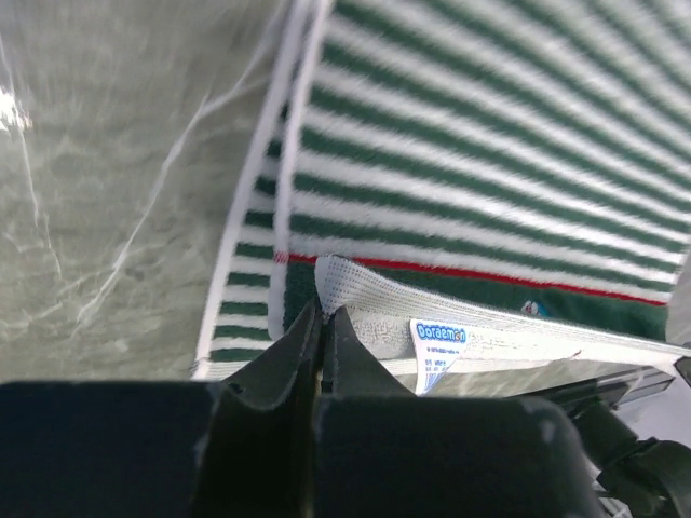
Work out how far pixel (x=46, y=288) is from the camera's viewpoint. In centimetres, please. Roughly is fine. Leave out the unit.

17

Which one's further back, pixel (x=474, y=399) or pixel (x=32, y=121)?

pixel (x=32, y=121)

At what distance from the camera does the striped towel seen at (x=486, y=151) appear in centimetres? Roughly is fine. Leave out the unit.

20

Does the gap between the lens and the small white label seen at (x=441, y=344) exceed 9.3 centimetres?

yes

